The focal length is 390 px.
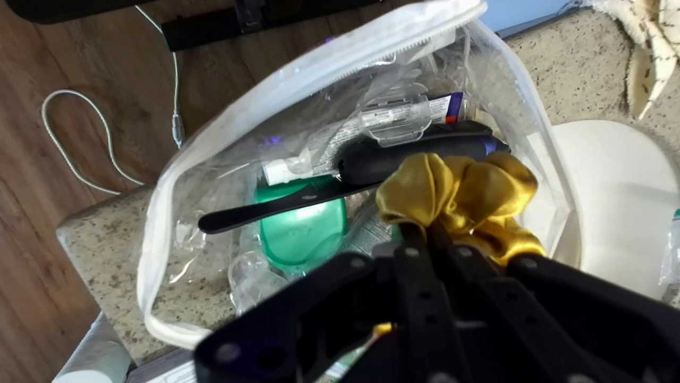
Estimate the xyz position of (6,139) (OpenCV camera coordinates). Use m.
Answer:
(-0.878, -0.137, 1.018)

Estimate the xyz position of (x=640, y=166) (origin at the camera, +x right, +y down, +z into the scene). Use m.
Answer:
(0.361, -0.031, 0.472)

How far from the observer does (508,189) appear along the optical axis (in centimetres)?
14.8

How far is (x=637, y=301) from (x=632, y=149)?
44.8 centimetres

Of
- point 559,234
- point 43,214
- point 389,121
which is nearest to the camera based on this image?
point 559,234

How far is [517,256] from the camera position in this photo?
0.124 m

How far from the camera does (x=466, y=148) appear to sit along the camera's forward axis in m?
0.324

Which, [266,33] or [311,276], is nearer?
[311,276]

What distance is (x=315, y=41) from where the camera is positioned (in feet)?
3.795

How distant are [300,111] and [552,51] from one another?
0.929ft

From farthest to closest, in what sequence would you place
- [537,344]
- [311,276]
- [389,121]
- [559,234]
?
[389,121] → [559,234] → [311,276] → [537,344]

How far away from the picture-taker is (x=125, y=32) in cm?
102.3

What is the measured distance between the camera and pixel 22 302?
3.691ft

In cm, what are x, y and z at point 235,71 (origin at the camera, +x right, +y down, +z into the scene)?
(-31.0, -34.8, 112.1)

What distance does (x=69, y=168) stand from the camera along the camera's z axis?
1069 millimetres

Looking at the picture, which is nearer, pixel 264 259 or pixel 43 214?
pixel 264 259

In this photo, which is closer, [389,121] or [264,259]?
[264,259]

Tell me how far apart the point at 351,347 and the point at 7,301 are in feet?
4.633

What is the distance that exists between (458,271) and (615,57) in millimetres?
421

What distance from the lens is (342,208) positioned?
13.57 inches

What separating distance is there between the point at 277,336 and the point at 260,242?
0.226 metres

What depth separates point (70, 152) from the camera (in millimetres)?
1061

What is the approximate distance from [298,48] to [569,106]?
0.893 m
